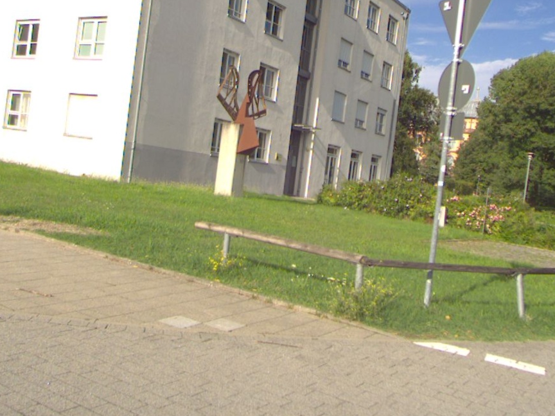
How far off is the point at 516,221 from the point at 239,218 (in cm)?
1601

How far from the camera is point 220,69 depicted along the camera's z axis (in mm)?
24735

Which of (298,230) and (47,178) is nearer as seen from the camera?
(298,230)

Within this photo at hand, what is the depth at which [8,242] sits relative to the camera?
875cm

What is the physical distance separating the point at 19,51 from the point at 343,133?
17257 millimetres

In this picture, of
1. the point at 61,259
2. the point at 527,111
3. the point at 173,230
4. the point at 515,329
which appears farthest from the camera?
the point at 527,111

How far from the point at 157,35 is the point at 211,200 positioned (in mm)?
6493

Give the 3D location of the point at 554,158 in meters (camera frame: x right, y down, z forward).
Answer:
(29.05, -5.12, 67.97)

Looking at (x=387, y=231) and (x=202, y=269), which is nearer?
(x=202, y=269)

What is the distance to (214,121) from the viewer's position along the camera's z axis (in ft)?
81.6

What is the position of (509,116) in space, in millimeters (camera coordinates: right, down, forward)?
(26005, -9994, 72383)

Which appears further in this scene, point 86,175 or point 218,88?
point 218,88

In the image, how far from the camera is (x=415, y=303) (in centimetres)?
764

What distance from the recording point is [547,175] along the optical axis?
68.8 metres

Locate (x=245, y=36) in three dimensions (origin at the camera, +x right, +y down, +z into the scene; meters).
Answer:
(-1.37, -6.84, 25.80)

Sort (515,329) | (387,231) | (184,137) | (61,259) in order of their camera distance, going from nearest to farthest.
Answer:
(515,329) → (61,259) → (387,231) → (184,137)

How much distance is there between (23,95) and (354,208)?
14036 mm

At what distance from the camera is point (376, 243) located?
1430cm

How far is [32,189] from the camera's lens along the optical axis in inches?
602

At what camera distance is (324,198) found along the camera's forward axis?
27184 mm

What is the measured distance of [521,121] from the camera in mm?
69654

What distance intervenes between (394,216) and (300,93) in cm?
929

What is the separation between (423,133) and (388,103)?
37104 mm
